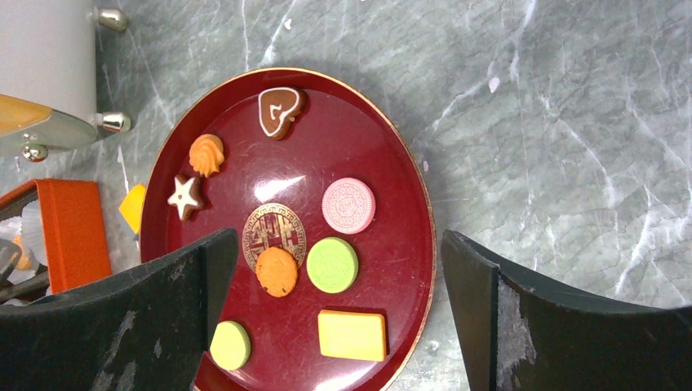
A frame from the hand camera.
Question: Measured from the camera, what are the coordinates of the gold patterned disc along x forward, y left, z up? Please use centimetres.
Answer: [32.2, 7.5, -3.2]

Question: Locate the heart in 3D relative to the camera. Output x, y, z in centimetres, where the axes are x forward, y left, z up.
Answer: [31.1, 6.3, 7.4]

